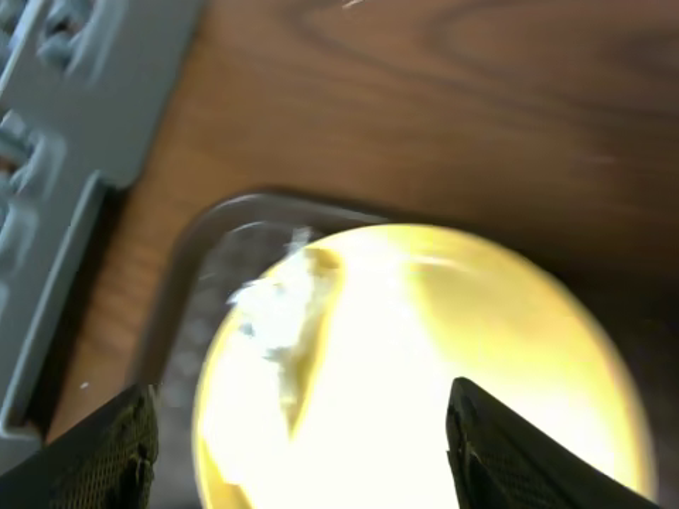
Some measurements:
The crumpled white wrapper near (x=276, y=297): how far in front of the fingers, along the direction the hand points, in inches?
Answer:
Approximately 4.6 in
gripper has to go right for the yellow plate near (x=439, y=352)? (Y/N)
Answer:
Y
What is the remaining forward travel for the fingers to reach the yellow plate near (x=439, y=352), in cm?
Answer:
Approximately 10.7 cm
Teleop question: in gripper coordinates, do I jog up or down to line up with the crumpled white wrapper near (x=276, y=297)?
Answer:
Down
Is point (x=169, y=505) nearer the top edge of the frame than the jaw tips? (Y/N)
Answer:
N
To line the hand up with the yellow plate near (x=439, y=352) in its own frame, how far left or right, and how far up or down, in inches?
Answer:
2.7 in to the right and 2.5 in down
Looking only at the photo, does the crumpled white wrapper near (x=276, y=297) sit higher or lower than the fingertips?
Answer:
Higher
